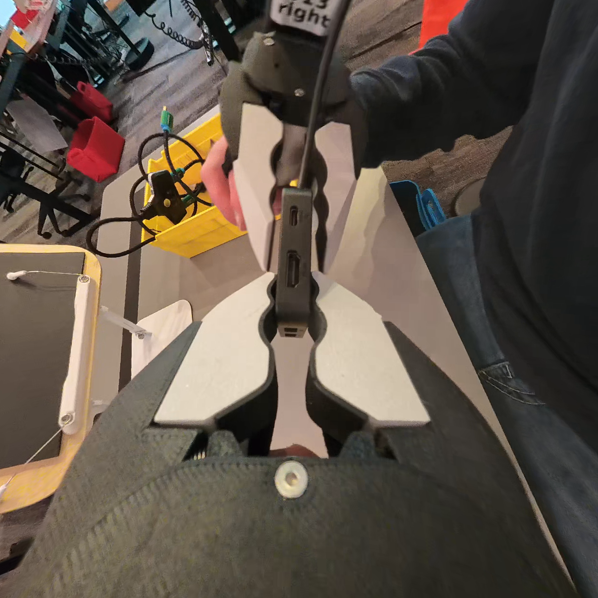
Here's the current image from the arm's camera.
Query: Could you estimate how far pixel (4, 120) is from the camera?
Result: The depth is 282.9 cm.
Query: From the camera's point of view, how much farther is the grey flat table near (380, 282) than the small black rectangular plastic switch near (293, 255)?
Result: Looks like 27.3 cm.
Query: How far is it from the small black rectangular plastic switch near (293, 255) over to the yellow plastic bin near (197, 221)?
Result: Estimated: 39.8 cm.
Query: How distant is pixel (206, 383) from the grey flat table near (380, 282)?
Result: 34.1 cm or so.
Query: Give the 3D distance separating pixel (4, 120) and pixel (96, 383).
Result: Looks like 420.4 cm.
